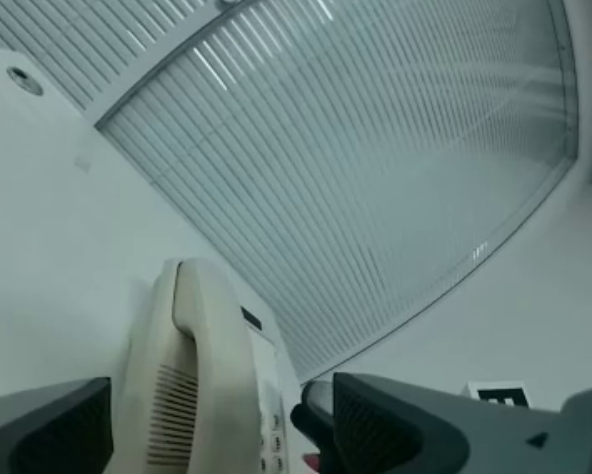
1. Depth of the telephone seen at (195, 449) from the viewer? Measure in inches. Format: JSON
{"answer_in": 3.1}
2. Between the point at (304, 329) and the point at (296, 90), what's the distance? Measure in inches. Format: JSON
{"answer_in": 26.7}
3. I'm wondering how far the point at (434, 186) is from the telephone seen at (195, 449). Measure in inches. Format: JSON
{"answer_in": 32.0}
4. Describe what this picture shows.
A wide-angle, tilted view shows a gripper's two dark-padded fingers near a cream desk phone on a white surface, with windows covered by closed blinds behind it.
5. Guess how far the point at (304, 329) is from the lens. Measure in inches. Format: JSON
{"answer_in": 31.8}
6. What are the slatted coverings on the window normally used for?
Blocking light and giving privacy
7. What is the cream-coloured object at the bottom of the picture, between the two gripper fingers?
It is a corded-style desk telephone with its handset resting in place.
